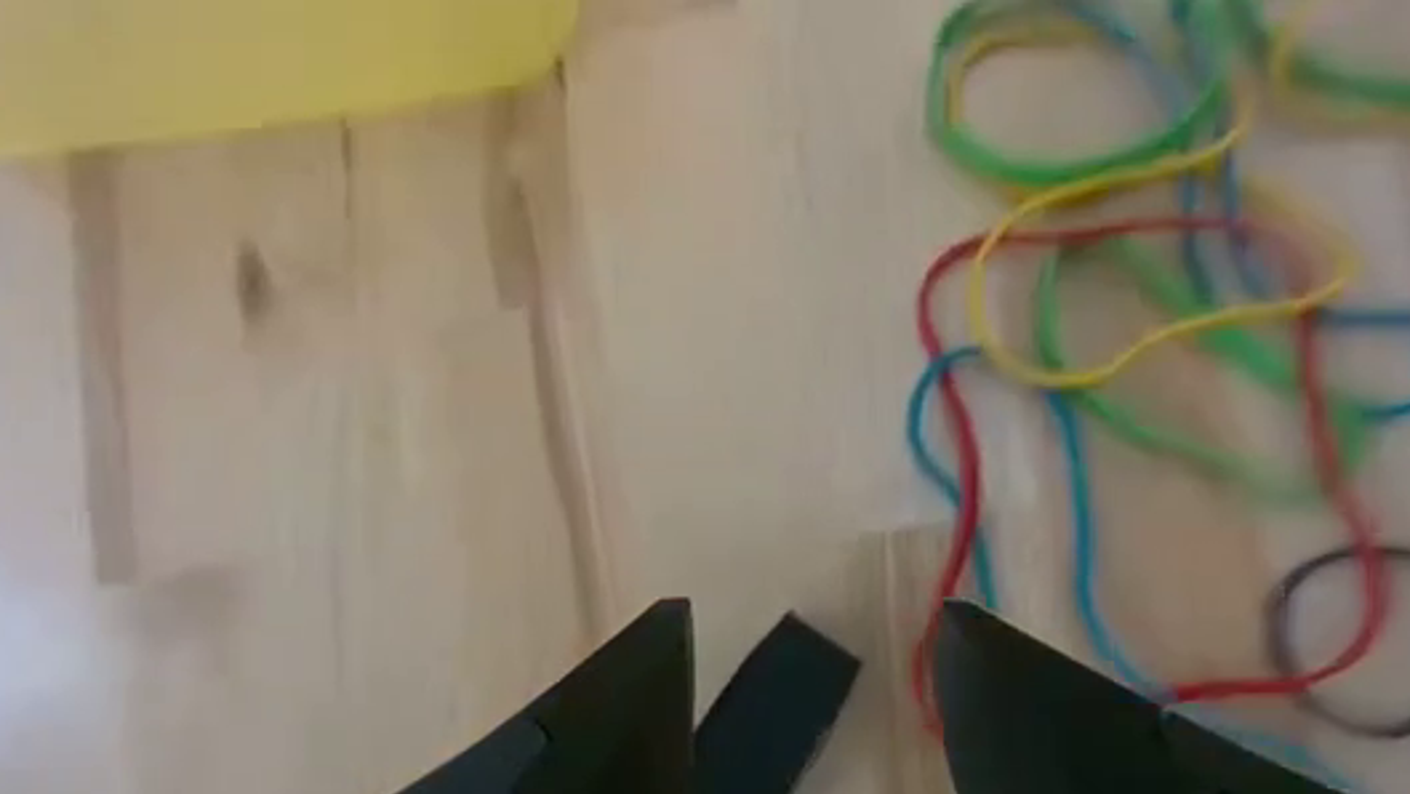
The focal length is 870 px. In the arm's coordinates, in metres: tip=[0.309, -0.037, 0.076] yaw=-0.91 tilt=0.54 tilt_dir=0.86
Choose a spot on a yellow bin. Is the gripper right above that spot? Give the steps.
Yellow bin: at (11, 75)
Where the gripper would land: (829, 640)
Gap right in the image ≈ -0.205 m
Gap up in the image ≈ 0.143 m
Image right, in the arm's axes = (cos(yaw), sin(yaw)) = (cos(-0.91), sin(-0.91)) = (0.614, -0.790)
Image up, in the arm's axes = (-sin(yaw), cos(yaw)) = (0.790, 0.614)
Move = gap right · image right + gap up · image up = -0.205 · (0.614, -0.790) + 0.143 · (0.790, 0.614) = (-0.013, 0.250) m
Target = tip + move = (0.309, -0.037) + (-0.013, 0.250) = (0.296, 0.213) m
Distance to move = √((-0.013)² + 0.250²) = 0.250 m
Lined up (within 0.02 m)? 0.250 ≥ 0.02, so no
